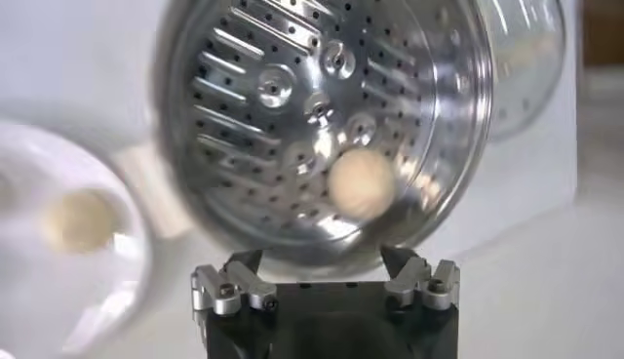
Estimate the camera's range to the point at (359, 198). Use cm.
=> 32.1 centimetres.
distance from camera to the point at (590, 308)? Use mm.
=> 511 millimetres.
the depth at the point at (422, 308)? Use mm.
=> 151 millimetres.
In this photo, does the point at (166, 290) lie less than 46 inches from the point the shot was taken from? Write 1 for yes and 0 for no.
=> 1
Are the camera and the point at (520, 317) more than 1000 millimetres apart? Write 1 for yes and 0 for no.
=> 0
